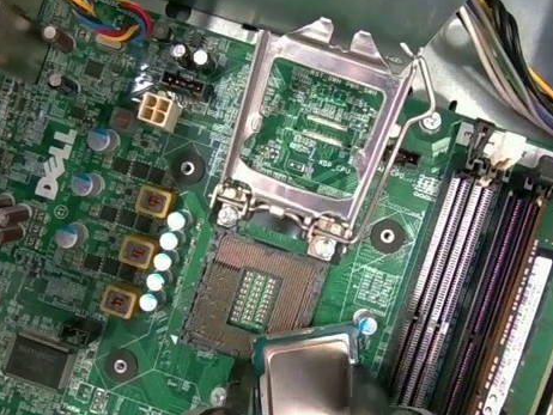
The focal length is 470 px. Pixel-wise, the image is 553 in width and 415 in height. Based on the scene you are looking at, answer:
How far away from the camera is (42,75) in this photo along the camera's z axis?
6.80 inches

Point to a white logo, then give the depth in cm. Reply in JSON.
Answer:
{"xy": [58, 166], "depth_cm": 17.3}

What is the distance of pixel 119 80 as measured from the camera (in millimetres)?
172

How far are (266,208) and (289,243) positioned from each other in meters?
0.015

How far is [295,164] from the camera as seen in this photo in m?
0.171

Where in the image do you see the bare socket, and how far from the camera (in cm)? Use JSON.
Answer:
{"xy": [242, 300], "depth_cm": 17.0}

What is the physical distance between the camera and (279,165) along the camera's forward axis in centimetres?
17.1

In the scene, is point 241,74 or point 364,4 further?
point 241,74

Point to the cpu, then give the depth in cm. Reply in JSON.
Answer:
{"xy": [307, 384], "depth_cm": 16.0}

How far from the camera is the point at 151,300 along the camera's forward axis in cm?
16.5

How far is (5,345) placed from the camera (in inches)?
6.88

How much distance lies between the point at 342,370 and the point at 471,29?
0.124 m

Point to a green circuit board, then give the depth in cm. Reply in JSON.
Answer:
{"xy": [380, 240], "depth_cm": 17.0}

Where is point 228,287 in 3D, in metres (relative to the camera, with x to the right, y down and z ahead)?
(-0.017, 0.028, 0.170)

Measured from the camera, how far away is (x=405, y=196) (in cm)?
17.0

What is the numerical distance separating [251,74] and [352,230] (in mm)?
64

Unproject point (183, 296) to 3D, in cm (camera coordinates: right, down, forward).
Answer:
(-3.3, 3.2, 17.2)

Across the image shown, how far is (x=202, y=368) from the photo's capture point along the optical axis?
0.173 metres

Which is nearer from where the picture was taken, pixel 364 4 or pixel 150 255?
pixel 364 4
